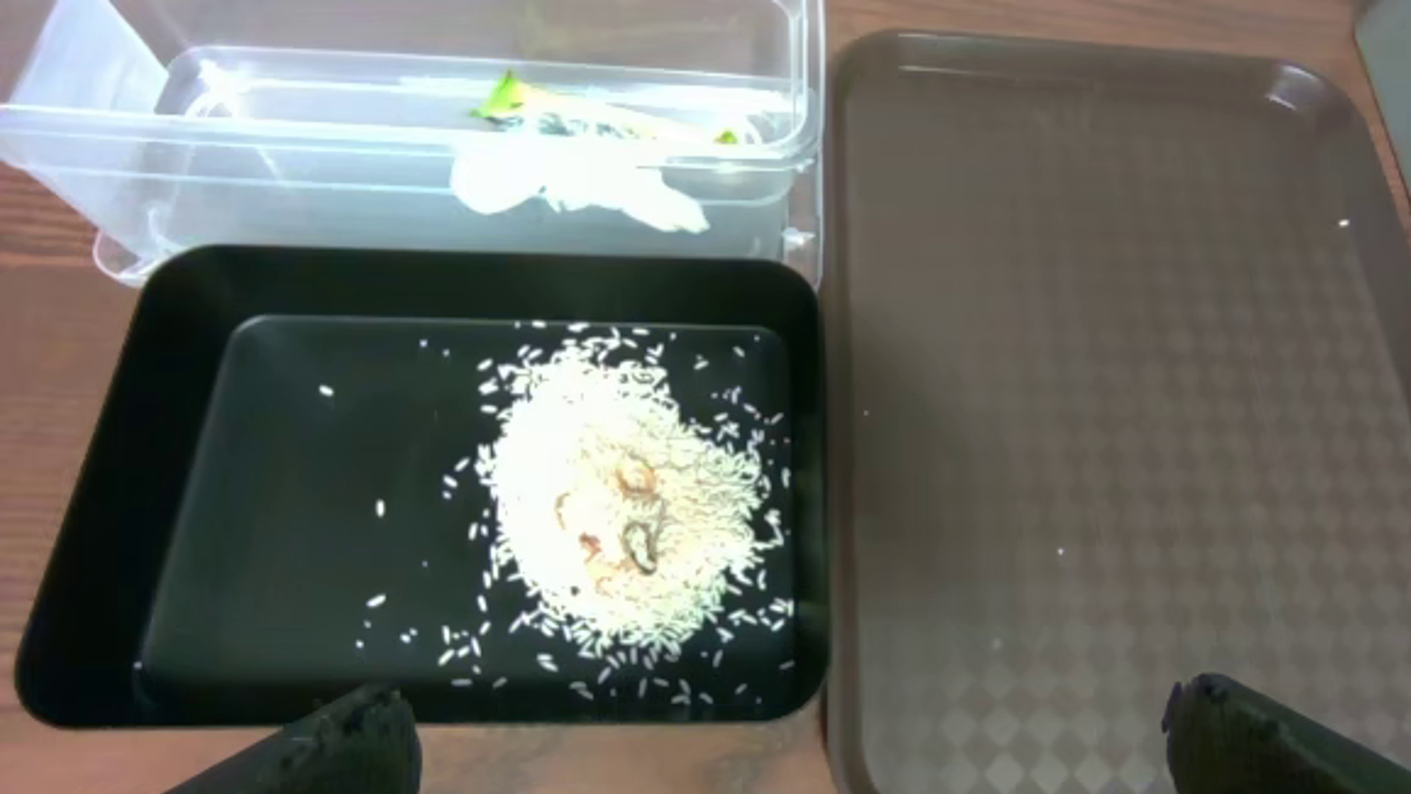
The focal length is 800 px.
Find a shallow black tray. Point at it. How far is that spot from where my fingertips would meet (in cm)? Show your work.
Where the fingertips would meet: pixel (779, 721), depth ≈ 9.5 cm
Shallow black tray: pixel (230, 550), depth ≈ 31.5 cm
Ahead = object depth - fingertip depth = 31.5 - 9.5 = 22.0 cm
Right of the fingertips ≈ -22.2 cm
Down from the fingertips ≈ 1.0 cm
Total distance = √(ahead² + right² + down²) = √(22.0² + (-22.2)² + 1.0²) = 31.3 cm
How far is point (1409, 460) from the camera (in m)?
0.371
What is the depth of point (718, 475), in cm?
33.9
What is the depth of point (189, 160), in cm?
29.2
